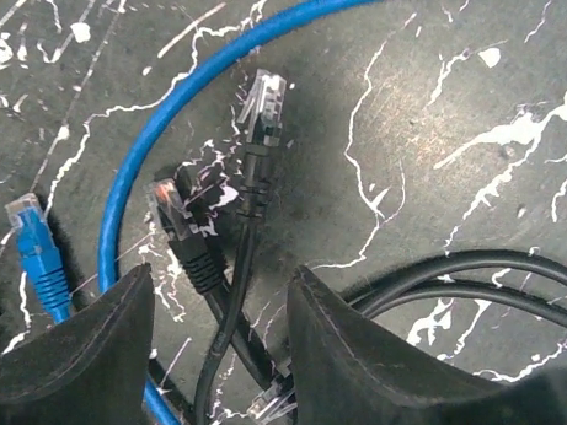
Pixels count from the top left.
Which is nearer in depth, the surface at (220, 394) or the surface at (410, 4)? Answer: The surface at (410, 4).
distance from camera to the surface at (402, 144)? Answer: 7.3 inches.
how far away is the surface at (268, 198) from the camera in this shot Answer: 7.5 inches.
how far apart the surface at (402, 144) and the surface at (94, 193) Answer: 4.4 inches.
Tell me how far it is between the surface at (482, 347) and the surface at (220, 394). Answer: 3.9 inches.
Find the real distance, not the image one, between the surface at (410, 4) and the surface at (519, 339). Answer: 4.9 inches.
